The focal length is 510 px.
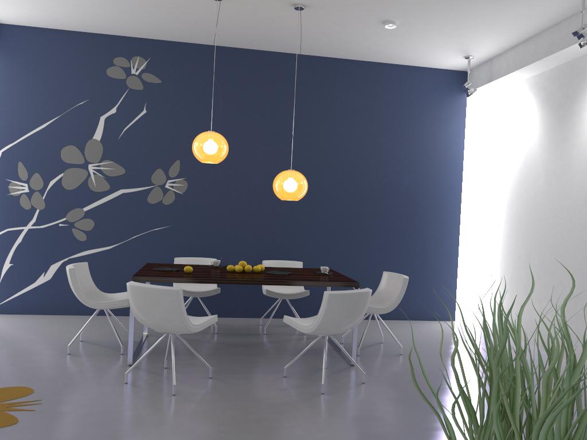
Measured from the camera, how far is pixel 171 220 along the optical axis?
21.2ft

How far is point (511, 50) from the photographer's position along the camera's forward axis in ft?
20.0

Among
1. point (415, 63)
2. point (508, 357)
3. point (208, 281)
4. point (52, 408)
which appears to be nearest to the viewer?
point (508, 357)

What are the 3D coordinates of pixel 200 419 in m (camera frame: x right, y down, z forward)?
(-0.61, 1.32, 3.37)

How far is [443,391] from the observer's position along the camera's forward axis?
4.16m

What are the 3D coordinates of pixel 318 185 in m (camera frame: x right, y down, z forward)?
(0.33, -0.45, 6.77)

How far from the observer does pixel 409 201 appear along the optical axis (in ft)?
22.9

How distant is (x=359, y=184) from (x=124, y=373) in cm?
392

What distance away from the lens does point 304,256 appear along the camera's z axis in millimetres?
6762

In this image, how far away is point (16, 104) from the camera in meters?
6.14

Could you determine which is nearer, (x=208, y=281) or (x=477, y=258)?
(x=208, y=281)

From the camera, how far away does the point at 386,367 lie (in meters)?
4.75

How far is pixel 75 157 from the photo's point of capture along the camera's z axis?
20.5ft

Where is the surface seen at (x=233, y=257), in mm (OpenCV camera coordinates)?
(-786, 488, 6604)

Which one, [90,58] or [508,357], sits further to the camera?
[90,58]

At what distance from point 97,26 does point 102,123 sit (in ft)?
3.72

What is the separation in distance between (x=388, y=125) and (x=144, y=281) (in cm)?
404

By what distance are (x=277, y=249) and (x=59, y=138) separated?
302cm

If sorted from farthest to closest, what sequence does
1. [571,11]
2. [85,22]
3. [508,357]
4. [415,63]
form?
[415,63], [85,22], [571,11], [508,357]

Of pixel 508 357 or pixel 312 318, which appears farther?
pixel 312 318

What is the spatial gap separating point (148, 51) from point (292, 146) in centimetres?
216

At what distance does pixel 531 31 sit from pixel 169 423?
17.3ft

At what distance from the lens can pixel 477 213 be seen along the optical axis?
23.8 ft
